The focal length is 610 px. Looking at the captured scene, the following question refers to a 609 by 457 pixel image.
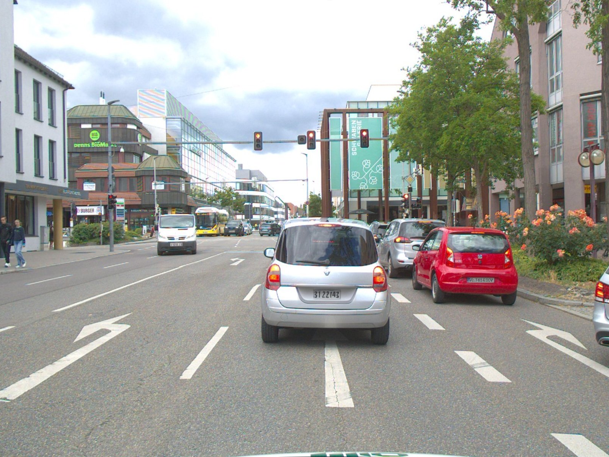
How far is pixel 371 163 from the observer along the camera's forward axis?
65.6m

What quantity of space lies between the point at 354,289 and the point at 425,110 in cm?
1820

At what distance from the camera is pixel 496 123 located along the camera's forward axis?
24.2 meters

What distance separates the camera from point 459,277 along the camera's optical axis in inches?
459

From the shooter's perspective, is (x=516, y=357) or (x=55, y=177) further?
(x=55, y=177)

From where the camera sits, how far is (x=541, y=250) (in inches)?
606

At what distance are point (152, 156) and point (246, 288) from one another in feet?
209

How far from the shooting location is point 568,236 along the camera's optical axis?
1513 centimetres

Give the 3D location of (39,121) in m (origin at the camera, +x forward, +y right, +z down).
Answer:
(38.05, -16.13, -6.22)

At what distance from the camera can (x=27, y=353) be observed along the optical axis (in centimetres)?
709

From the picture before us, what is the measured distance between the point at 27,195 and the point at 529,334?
33.7m

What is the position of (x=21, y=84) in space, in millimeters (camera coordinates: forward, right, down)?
(35563, -16080, -7795)

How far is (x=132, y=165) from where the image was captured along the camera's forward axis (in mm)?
74988

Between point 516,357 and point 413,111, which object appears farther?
point 413,111

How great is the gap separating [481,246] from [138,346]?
740cm

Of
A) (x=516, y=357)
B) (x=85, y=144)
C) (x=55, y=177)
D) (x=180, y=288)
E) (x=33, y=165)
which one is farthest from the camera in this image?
(x=85, y=144)

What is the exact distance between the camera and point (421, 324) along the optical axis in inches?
365

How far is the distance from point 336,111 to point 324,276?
195ft

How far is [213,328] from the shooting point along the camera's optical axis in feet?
29.0

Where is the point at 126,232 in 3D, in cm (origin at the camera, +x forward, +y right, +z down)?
(6682, -1909, 43)

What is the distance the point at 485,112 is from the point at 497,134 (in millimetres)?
2592

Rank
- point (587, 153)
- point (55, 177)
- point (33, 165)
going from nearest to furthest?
point (587, 153)
point (33, 165)
point (55, 177)

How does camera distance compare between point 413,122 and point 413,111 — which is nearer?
point 413,122
